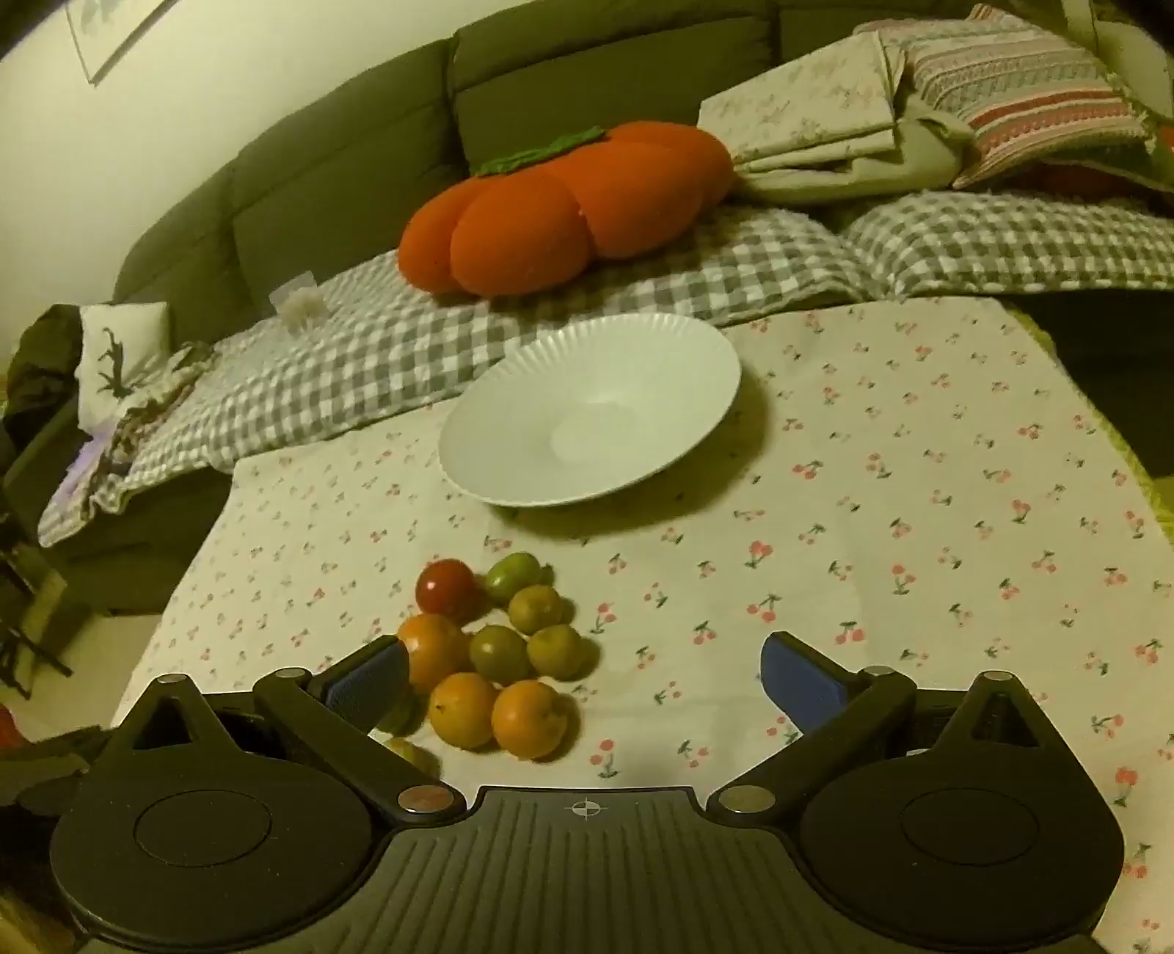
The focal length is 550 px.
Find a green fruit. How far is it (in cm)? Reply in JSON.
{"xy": [495, 650], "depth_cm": 26.0}
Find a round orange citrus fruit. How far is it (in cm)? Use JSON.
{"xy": [527, 710], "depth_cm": 22.3}
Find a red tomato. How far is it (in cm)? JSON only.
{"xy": [446, 588], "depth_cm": 29.1}
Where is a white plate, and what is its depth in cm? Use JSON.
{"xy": [596, 405], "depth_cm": 40.9}
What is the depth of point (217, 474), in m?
0.594
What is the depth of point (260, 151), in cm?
87.3
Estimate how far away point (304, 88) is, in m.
0.857
